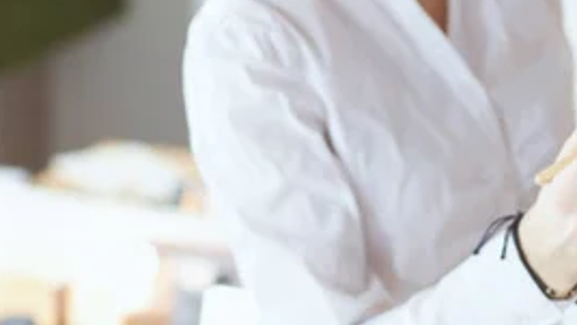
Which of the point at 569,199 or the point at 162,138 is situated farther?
the point at 162,138

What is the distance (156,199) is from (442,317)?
1.01 m

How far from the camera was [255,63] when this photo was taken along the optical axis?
1.23m

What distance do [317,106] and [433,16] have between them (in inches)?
7.4

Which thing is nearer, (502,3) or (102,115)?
(502,3)

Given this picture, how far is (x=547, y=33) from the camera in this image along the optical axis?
143 centimetres

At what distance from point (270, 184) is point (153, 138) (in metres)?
0.86

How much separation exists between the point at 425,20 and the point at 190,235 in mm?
836

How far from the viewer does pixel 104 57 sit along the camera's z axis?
2.06 m

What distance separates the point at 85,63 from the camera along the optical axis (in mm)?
2078

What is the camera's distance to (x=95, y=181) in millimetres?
2135

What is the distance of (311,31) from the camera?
4.12 ft

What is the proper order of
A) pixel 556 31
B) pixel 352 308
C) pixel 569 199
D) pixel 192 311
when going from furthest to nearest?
pixel 192 311, pixel 556 31, pixel 352 308, pixel 569 199

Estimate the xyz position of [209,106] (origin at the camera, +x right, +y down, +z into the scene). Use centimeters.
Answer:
(-7, -5, 122)

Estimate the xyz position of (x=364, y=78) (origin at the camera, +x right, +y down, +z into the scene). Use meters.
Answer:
(0.07, -0.07, 1.27)

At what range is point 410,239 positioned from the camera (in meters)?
1.29

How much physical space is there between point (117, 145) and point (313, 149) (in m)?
0.89

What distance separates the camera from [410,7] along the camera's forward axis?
130 centimetres

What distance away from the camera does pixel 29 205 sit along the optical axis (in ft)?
7.14

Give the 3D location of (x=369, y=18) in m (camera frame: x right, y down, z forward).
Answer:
(0.07, -0.13, 1.30)

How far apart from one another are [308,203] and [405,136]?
123mm

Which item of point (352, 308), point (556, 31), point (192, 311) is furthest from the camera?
point (192, 311)

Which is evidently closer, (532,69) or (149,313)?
(532,69)
